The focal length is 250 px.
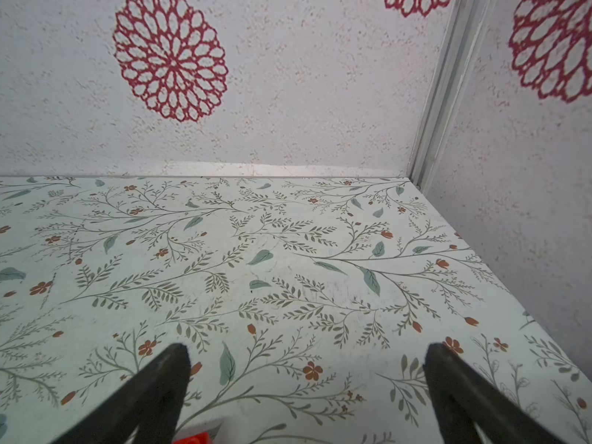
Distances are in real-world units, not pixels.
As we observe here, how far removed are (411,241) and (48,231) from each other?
472 millimetres

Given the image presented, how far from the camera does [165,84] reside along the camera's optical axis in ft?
1.38

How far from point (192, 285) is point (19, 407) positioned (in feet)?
0.43

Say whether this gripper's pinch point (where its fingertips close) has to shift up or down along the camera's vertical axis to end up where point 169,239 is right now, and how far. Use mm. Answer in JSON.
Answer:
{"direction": "up", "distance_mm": 28}

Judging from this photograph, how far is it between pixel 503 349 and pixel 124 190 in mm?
524

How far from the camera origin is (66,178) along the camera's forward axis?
0.44 meters

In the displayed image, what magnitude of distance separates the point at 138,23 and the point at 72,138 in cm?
22.9

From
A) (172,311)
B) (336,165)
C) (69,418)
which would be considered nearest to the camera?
(69,418)

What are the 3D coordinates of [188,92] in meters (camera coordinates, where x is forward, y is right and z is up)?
(0.430, -0.183, 0.207)

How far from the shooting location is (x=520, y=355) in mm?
212

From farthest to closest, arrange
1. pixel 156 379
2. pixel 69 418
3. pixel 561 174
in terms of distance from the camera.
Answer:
pixel 561 174 > pixel 69 418 > pixel 156 379

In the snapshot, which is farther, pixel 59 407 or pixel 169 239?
pixel 169 239

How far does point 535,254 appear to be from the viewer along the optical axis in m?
0.29

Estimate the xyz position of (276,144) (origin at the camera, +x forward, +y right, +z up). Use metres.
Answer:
(0.485, -0.038, 0.142)

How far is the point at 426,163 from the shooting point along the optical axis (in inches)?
19.03

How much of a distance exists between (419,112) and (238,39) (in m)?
0.34

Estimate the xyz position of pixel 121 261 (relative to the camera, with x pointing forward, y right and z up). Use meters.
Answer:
(0.292, -0.198, -0.041)

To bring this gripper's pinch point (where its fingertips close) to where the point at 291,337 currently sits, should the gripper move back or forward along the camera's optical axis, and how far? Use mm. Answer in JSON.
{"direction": "forward", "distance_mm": 126}

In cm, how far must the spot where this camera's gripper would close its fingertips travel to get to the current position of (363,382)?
12.9

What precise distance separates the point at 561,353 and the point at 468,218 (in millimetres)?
222

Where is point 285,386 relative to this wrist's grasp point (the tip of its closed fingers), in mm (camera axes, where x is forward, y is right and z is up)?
(96, -12, -68)

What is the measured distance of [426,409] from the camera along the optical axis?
18.0cm

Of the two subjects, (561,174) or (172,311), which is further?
(561,174)

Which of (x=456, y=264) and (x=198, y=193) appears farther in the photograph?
(x=198, y=193)

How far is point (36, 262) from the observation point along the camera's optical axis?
0.29m

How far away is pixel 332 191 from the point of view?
1.420 feet

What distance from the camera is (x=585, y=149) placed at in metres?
0.24
